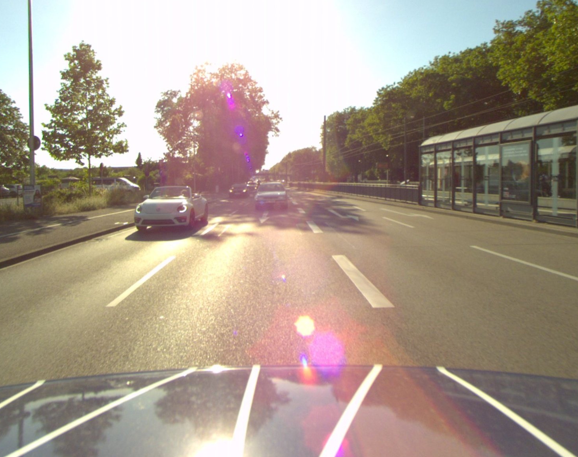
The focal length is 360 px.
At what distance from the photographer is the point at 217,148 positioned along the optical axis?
46.2 meters

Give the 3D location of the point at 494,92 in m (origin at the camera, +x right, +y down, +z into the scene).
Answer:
(22.21, -14.94, 39.92)

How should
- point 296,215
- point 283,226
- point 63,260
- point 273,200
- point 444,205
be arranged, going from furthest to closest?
point 273,200 > point 444,205 > point 296,215 > point 283,226 > point 63,260

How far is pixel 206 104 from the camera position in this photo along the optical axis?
41.6m

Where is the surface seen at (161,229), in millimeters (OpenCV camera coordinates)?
(-3915, 2, 10665)

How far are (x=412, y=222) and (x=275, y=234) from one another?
17.6ft

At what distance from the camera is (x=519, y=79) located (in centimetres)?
3046

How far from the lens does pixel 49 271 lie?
6697 millimetres

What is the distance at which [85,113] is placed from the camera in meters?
17.7

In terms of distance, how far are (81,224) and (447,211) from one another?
1435cm

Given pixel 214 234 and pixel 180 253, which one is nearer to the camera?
pixel 180 253

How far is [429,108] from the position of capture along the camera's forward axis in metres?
57.0

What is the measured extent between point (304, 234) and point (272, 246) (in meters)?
1.99

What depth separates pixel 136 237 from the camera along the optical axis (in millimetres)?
10699

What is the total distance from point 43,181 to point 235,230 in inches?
2278

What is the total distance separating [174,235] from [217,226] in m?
2.26

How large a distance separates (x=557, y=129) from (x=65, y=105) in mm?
20915

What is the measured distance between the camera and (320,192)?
38432mm

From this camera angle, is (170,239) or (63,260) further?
(170,239)

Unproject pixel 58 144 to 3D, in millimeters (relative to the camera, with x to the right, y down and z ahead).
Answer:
(-11990, -4312, 17201)

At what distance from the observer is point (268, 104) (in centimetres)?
5108

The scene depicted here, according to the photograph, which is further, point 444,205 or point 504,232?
point 444,205

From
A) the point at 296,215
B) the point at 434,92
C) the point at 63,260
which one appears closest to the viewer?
the point at 63,260
